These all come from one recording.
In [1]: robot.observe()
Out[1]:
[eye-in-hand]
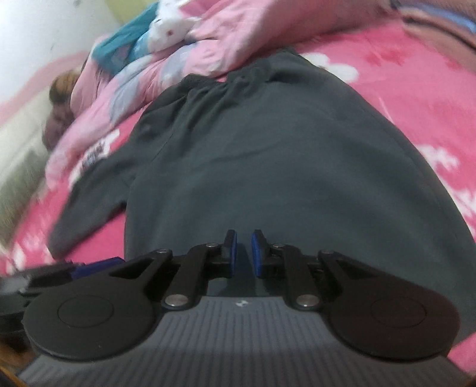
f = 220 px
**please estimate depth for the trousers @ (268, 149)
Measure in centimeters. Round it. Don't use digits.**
Twenty-three centimetres.

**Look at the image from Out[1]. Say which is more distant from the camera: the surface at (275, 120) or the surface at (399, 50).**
The surface at (399, 50).

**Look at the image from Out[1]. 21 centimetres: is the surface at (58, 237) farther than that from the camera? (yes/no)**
Yes.

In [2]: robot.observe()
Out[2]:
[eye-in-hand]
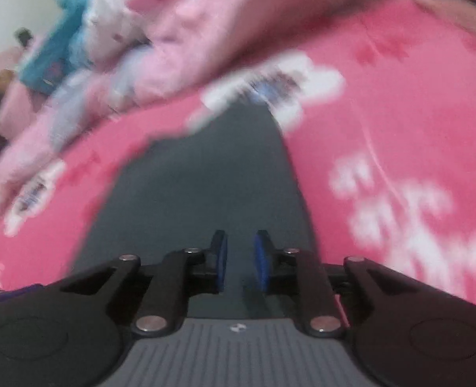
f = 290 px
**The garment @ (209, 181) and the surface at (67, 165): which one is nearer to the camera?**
The garment @ (209, 181).

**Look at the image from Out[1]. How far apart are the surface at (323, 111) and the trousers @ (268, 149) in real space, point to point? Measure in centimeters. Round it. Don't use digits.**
Eight centimetres.

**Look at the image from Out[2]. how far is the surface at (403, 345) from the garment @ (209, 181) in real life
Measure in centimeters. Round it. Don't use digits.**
Twenty centimetres.

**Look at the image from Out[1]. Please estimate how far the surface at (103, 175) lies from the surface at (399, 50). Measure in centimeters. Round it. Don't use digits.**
Sixty-two centimetres.

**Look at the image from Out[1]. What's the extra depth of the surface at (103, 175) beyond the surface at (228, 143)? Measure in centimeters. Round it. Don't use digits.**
Five centimetres.

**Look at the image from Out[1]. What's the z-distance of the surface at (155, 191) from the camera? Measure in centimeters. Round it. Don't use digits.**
Twenty-six centimetres.

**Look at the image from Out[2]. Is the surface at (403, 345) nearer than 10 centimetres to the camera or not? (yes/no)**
Yes.

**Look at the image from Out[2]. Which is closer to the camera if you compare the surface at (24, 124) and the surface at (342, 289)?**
The surface at (342, 289).

